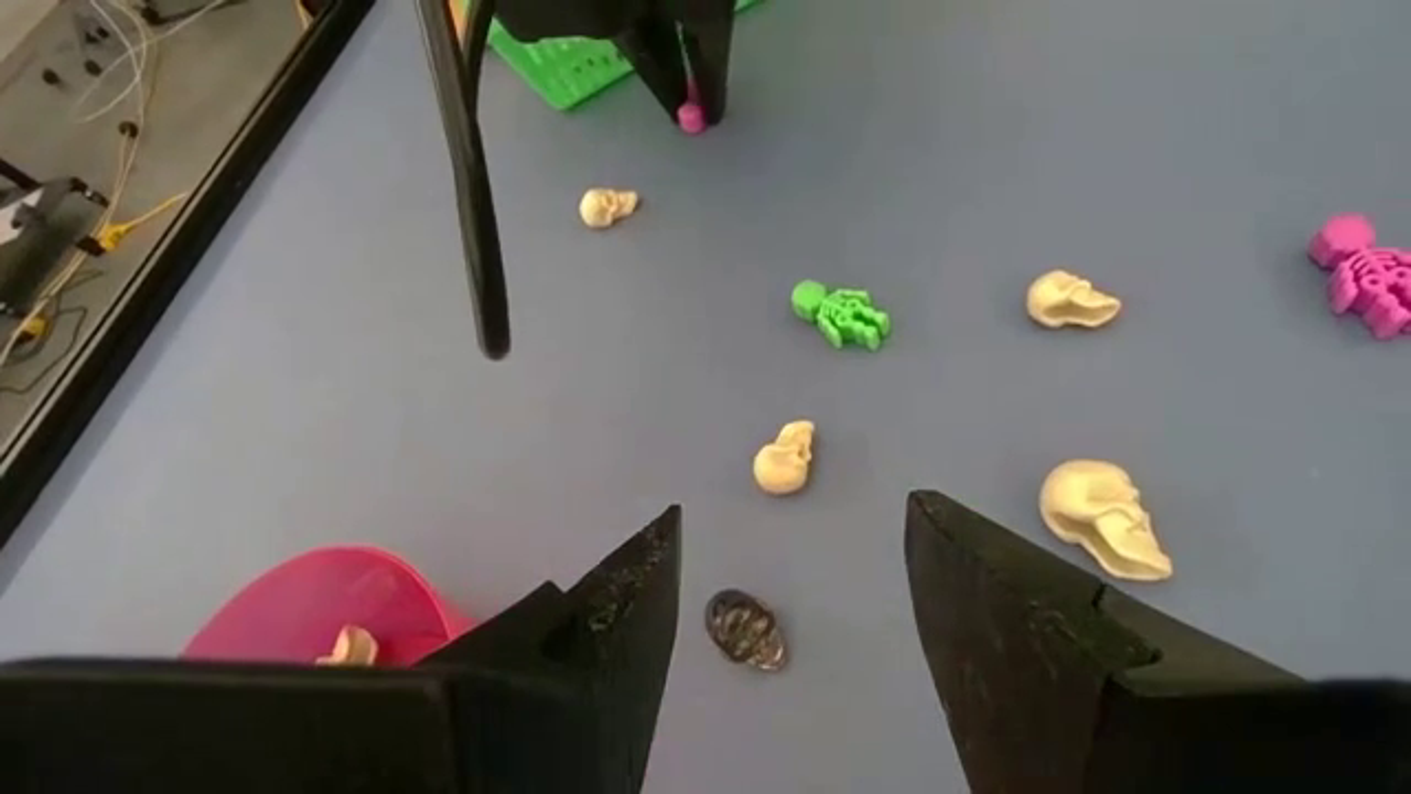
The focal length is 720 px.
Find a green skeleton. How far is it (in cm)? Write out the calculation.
Pixel: (854, 323)
Edge pixels: (793, 308), (889, 326)
Apparent span = sqrt((889 - 793)^2 + (326 - 308)^2) = 98 px
True span ≈ 3.3 cm
Distance from the camera = focal length * true span / apparent span = 720 * 3.3 / 98 = 24.2 cm
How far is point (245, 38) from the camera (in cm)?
279.2
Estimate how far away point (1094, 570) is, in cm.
18.1
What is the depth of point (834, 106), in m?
0.295
